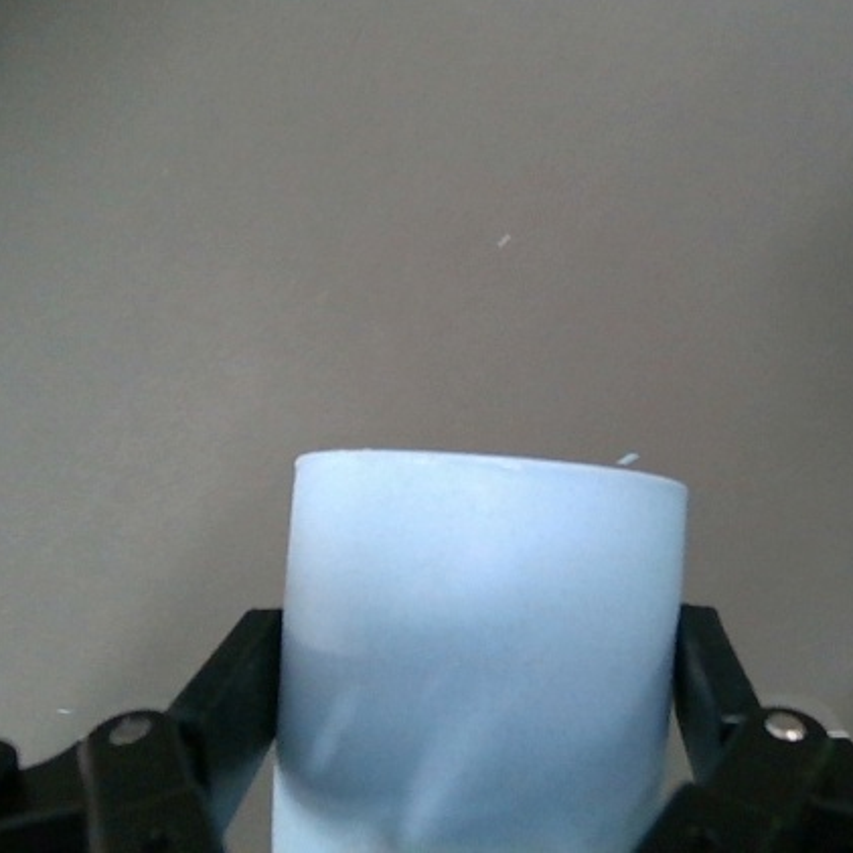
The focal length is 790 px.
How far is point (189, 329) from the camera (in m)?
0.47
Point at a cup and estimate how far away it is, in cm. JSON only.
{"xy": [481, 604], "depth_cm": 12.1}
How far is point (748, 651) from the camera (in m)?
0.49
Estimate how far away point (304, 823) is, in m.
0.13
